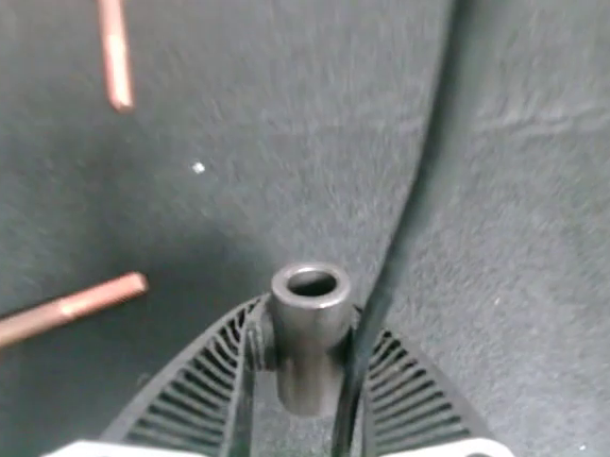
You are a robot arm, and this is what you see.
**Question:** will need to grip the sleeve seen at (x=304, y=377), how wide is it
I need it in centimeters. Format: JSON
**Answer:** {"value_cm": 1.8}

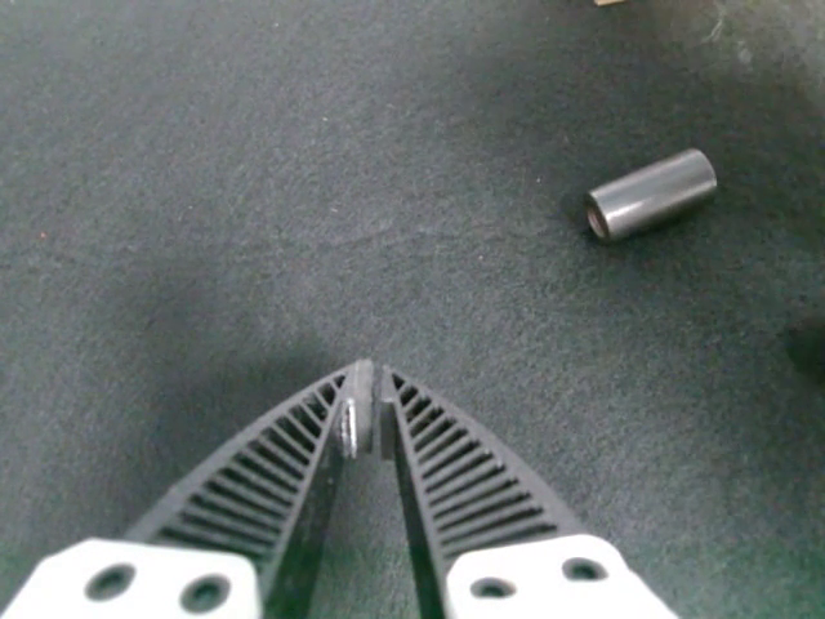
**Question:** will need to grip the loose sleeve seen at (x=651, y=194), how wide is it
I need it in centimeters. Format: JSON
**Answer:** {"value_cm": 1.7}

